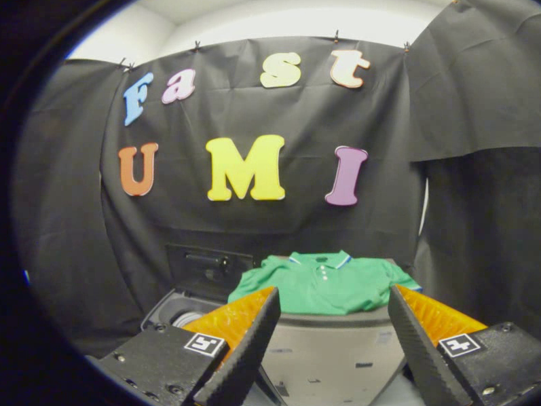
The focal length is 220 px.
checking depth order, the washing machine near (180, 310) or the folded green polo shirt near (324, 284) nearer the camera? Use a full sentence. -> Of the washing machine near (180, 310) and the folded green polo shirt near (324, 284), the shallower in depth is the folded green polo shirt.
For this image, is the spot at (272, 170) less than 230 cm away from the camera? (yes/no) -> yes
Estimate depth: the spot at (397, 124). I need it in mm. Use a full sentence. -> The camera sees the spot at (397, 124) at a depth of 772 mm.
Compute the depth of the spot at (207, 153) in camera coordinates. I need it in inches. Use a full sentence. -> From the lens, the spot at (207, 153) is about 38.0 in away.
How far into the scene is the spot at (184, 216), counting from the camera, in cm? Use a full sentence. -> From the viewpoint of this photo, the spot at (184, 216) is 104.2 cm away.
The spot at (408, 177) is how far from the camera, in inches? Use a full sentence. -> The z-distance from the camera to the spot at (408, 177) is 29.9 in.
